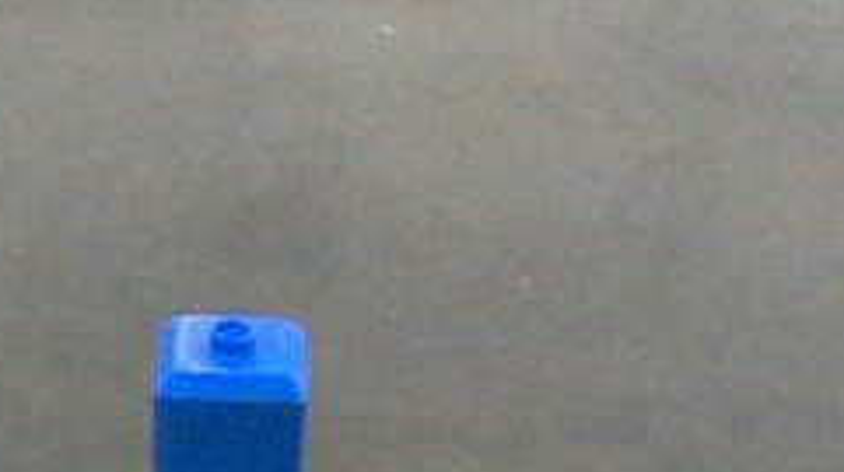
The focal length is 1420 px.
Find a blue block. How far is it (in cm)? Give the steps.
Pixel: (236, 452)
Edges: (152, 449), (302, 449)
Span in pixels = 302 − 152 = 150 px
Physical span ≈ 4.5 cm
Distance from the camera = focal length × physical span / span in pixels = 1420 × 4.5 / 150 = 42.6 cm
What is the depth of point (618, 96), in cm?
90.9
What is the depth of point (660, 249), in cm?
70.0
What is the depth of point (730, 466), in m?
0.52
